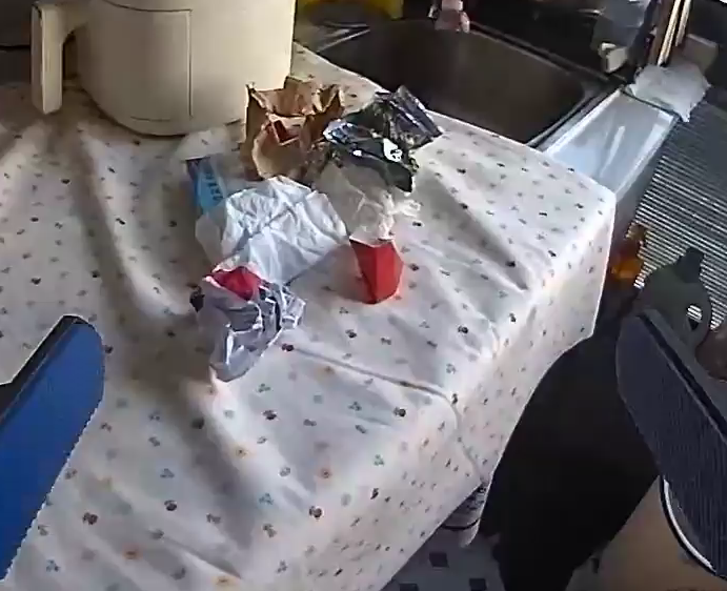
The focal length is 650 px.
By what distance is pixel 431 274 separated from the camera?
50.6 centimetres

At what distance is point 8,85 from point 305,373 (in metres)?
0.449

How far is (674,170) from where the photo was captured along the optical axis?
1096 mm

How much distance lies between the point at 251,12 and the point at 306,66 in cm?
17.2

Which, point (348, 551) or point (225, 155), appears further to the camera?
point (225, 155)

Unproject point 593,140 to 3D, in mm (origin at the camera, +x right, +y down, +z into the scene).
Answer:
(270, -172, 706)

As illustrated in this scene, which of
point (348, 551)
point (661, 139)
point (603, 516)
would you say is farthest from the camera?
point (603, 516)

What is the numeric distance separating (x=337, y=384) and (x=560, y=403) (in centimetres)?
108.4

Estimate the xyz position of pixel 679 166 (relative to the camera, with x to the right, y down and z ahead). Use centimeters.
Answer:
(59.0, -21.4, 108.9)

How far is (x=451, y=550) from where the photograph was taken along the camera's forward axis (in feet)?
4.245

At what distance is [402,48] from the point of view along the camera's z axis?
0.922 metres

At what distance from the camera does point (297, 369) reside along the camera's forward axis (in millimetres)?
425

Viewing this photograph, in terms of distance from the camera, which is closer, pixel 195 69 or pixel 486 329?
pixel 486 329

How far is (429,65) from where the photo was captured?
0.941 meters

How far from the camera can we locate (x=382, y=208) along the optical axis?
20.47 inches

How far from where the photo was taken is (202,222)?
1.551 ft

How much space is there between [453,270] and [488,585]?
0.983m

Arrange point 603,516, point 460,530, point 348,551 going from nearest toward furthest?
point 348,551, point 460,530, point 603,516

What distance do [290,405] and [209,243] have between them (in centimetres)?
14.2

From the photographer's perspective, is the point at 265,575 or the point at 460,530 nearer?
the point at 265,575

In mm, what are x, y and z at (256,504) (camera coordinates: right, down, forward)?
(-58, 119, 347)

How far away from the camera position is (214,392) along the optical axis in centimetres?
39.5

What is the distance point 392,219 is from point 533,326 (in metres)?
0.150
